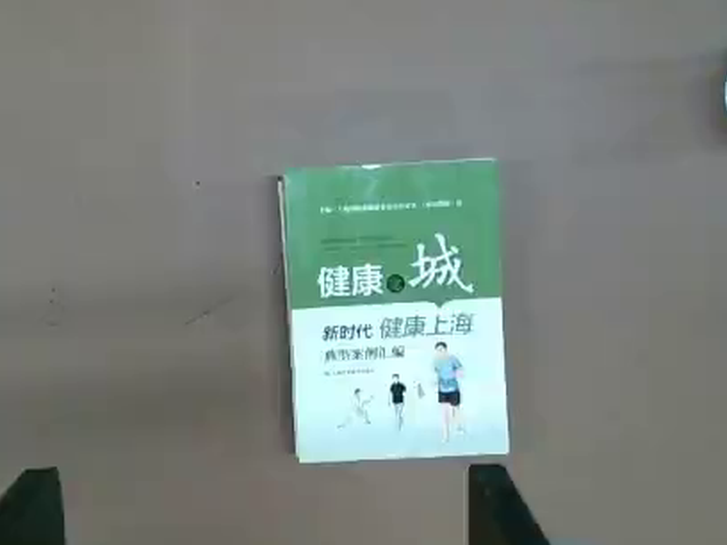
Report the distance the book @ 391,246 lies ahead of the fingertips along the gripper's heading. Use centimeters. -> 40.5 centimeters from the fingertips.
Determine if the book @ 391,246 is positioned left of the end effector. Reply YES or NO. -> NO.
